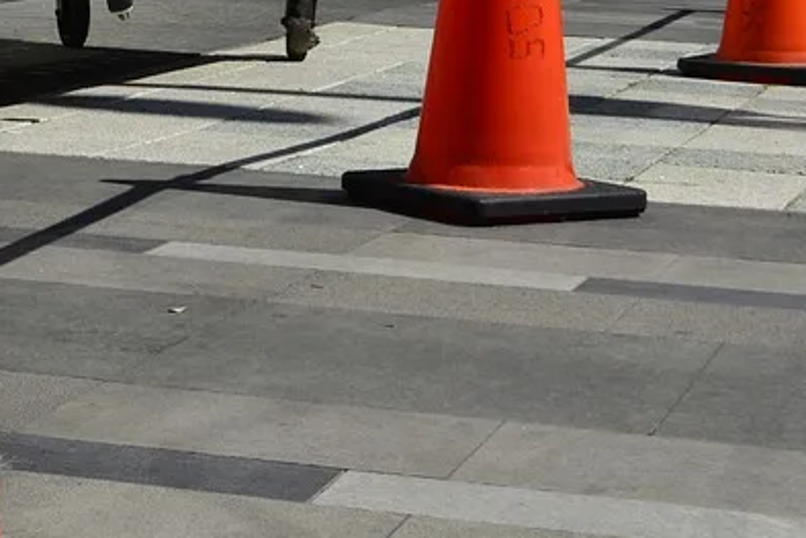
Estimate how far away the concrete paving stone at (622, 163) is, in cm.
803.1
